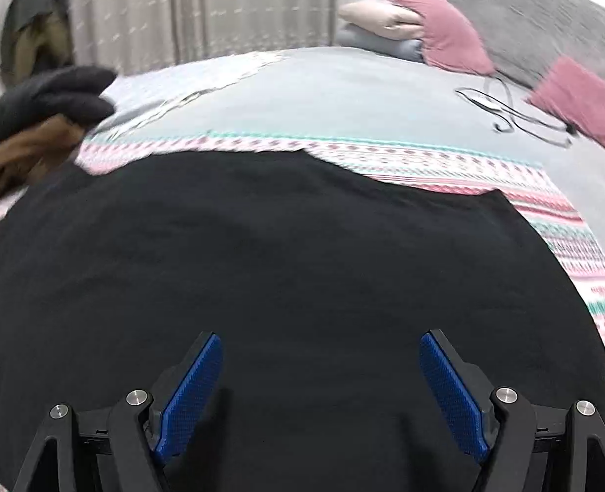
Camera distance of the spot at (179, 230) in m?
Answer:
About 0.250 m.
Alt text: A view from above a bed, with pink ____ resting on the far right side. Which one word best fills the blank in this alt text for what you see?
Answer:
Pillows
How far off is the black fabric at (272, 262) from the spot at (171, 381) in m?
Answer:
About 0.154 m.
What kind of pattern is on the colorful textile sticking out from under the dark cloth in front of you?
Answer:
It has rows of small repeating motifs arranged in stripes.
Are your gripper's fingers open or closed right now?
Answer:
Your gripper's fingers are open, with a wide gap between them.
